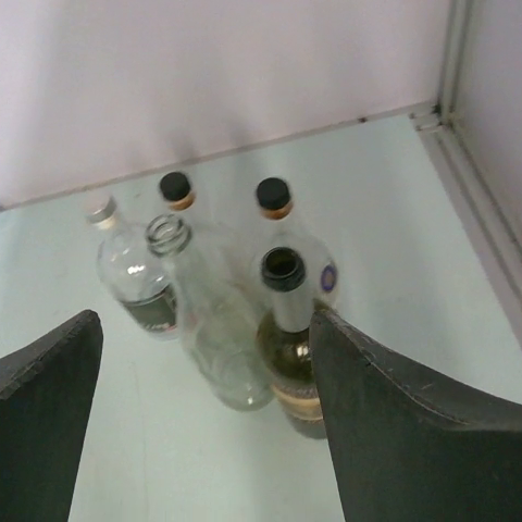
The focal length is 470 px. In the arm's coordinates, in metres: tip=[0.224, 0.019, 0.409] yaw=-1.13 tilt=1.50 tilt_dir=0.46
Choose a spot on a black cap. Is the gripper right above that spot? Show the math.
Black cap: at (273, 193)
Going straight down, the gripper lands at: (319, 503)
Gap right in the picture ≈ 0.012 m, ignoring height (the point only appears left of the landing spot because of the viewpoint)
Gap up in the picture ≈ 0.190 m
Picture right, in the arm's axes = (cos(yaw), sin(yaw)) = (cos(-1.13), sin(-1.13)) = (0.427, -0.904)
Picture up, in the arm's axes = (-sin(yaw), cos(yaw)) = (0.904, 0.427)
Move = gap right · picture right + gap up · picture up = 0.012 · (0.427, -0.904) + 0.190 · (0.904, 0.427) = (0.177, 0.070) m
Goal = tip + move = (0.224, 0.019) + (0.177, 0.070) = (0.401, 0.089) m
Distance to move = √(0.177² + 0.070²) = 0.190 m
Lined up (within 0.02 m)? 0.190 ≥ 0.02, so no
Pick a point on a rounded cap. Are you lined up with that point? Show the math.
Rounded cap: at (283, 261)
Going straight down, the gripper lands at: (319, 503)
Gap right in the picture ≈ 0.017 m, ignoring height (the point only appears left of the landing spot because of the viewpoint)
Gap up in the picture ≈ 0.099 m
Picture right, in the arm's axes = (cos(yaw), sin(yaw)) = (cos(-1.13), sin(-1.13)) = (0.427, -0.904)
Picture up, in the arm's axes = (-sin(yaw), cos(yaw)) = (0.904, 0.427)
Move = gap right · picture right + gap up · picture up = 0.017 · (0.427, -0.904) + 0.099 · (0.904, 0.427) = (0.097, 0.027) m
Goal = tip + move = (0.224, 0.019) + (0.097, 0.027) = (0.321, 0.046) m
Distance to move = √(0.097² + 0.027²) = 0.101 m
Lined up (within 0.02 m)? 0.101 ≥ 0.02, so no
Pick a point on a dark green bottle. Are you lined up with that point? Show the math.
Dark green bottle: at (283, 336)
Going straight down, the gripper lands at: (319, 503)
Gap right in the picture ≈ 0.002 m
Gap up in the picture ≈ 0.087 m
Picture right, in the arm's axes = (cos(yaw), sin(yaw)) = (cos(-1.13), sin(-1.13)) = (0.427, -0.904)
Picture up, in the arm's axes = (-sin(yaw), cos(yaw)) = (0.904, 0.427)
Move = gap right · picture right + gap up · picture up = 0.002 · (0.427, -0.904) + 0.087 · (0.904, 0.427) = (0.080, 0.035) m
Goal = tip + move = (0.224, 0.019) + (0.080, 0.035) = (0.304, 0.054) m
Distance to move = √(0.080² + 0.035²) = 0.087 m
Lined up (within 0.02 m)? 0.087 ≥ 0.02, so no
